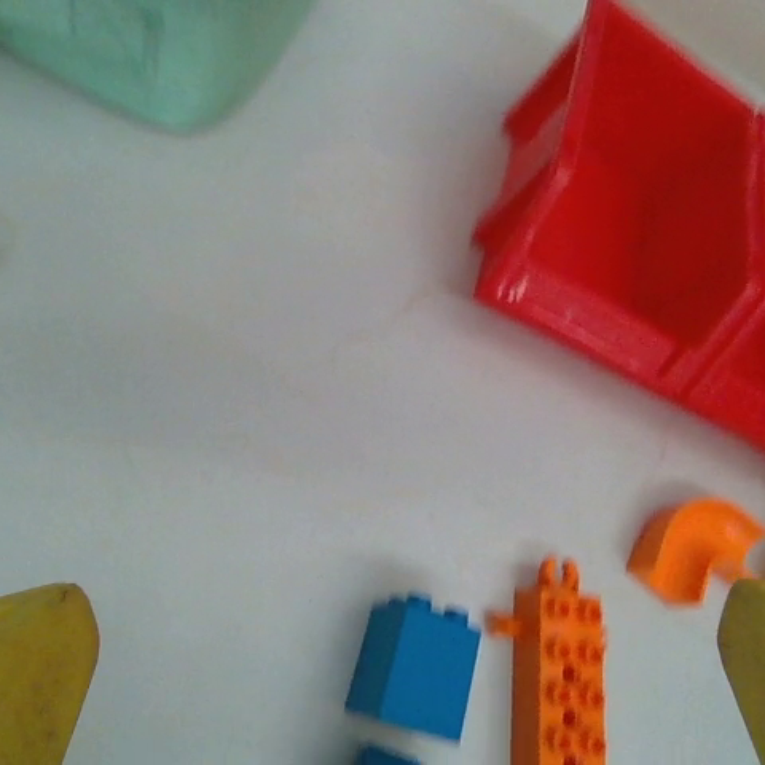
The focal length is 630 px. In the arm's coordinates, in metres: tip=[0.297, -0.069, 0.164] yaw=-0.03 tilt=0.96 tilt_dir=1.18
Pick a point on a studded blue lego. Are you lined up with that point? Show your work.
Studded blue lego: at (411, 684)
Spot straight below the gripper: (213, 644)
Offset right in the picture ≈ 0.061 m
Offset up in the picture ≈ -0.013 m
Picture right, in the arm's axes = (cos(yaw), sin(yaw)) = (cos(-0.03), sin(-0.03)) = (1.000, -0.030)
Picture up, in the arm's axes = (-sin(yaw), cos(yaw)) = (0.030, 1.000)
Move = offset right × picture right + offset up × picture up = 0.061 × (1.000, -0.030) + (-0.013) × (0.030, 1.000) = (0.061, -0.015) m
Target = tip + move = (0.297, -0.069) + (0.061, -0.015) = (0.358, -0.084) m
Distance to move = √(0.061² + (-0.015)²) = 0.063 m
Lined up (within 0.02 m)? 0.063 ≥ 0.02, so no
